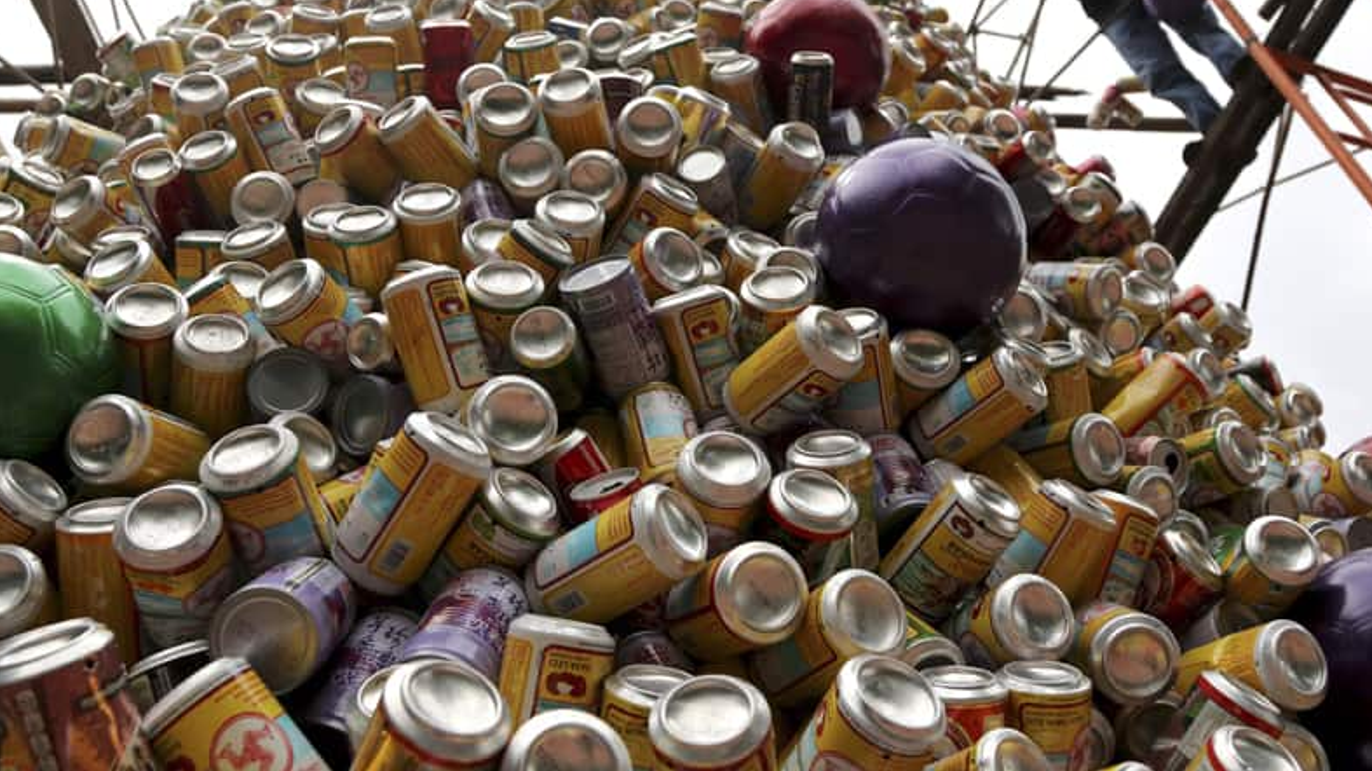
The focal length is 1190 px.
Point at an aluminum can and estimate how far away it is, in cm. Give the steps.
Pixel: (410, 503)
Opposite edges: (356, 583), (461, 424)
Span in the image = sqrt((461 - 356)**2 + (583 - 424)**2) = 191 px
Physical span ~ 11.4 cm
Distance = focal length * physical span / span in the image = 1190 * 11.4 / 191 = 71.0 cm
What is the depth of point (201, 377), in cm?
81.0
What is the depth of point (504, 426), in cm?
78.5
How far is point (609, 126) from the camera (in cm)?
106.7
